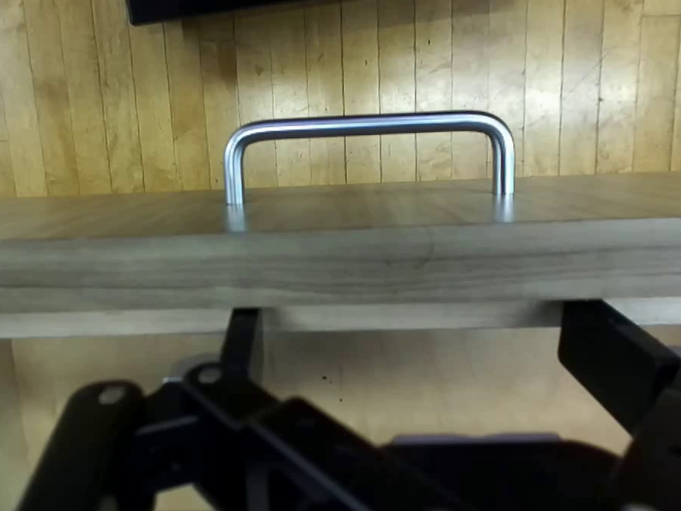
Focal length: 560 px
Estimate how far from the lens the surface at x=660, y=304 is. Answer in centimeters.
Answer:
14.9 cm
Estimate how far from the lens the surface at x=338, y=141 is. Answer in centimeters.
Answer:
92.6 cm
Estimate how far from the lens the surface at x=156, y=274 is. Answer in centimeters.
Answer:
14.6 cm
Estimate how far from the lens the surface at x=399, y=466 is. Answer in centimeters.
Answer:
8.0 cm
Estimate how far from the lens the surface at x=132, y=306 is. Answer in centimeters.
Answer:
14.8 cm
